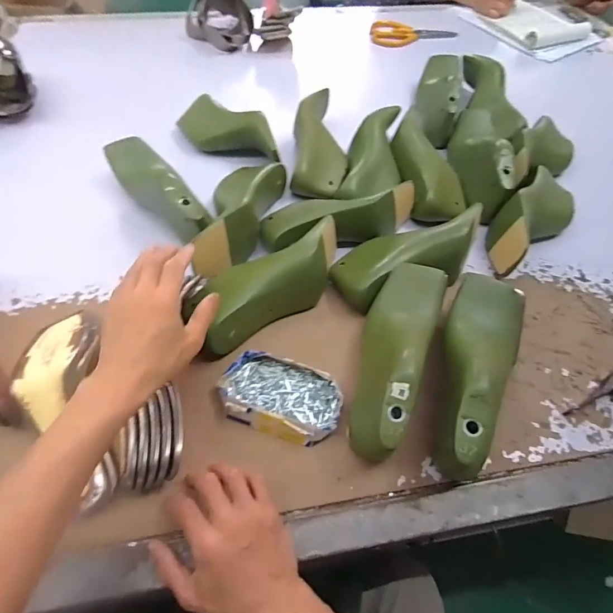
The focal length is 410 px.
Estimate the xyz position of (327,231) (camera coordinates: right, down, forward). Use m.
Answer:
(0.027, -0.096, 0.521)

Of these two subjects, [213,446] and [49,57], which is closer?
[213,446]

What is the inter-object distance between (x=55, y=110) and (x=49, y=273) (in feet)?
1.288

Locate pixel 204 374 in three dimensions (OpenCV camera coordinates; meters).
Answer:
(-0.120, 0.079, 0.473)

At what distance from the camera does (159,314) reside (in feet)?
1.134

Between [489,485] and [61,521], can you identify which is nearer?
[61,521]

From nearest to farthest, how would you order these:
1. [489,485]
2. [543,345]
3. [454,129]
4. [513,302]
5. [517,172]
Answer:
1. [489,485]
2. [513,302]
3. [543,345]
4. [517,172]
5. [454,129]

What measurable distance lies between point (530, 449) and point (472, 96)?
0.652 m

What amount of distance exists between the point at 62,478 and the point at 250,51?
3.130 feet

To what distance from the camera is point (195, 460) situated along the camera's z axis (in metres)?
0.412

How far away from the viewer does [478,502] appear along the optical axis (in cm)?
39.8

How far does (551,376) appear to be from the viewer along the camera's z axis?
486 mm

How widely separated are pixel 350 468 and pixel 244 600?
152mm

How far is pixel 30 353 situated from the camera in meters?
0.442

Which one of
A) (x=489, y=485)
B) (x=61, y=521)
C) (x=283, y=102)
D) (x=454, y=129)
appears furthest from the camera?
(x=283, y=102)

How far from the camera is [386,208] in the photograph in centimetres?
56.0

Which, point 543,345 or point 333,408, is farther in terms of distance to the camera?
point 543,345

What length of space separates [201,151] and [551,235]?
58.4 cm

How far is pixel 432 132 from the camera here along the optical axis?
0.719 meters

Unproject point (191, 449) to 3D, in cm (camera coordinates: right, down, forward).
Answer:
(-11.8, 14.8, 41.9)

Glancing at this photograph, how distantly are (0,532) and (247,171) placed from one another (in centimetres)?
51.4

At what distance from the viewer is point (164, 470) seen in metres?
0.377

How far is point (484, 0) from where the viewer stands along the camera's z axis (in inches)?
39.79
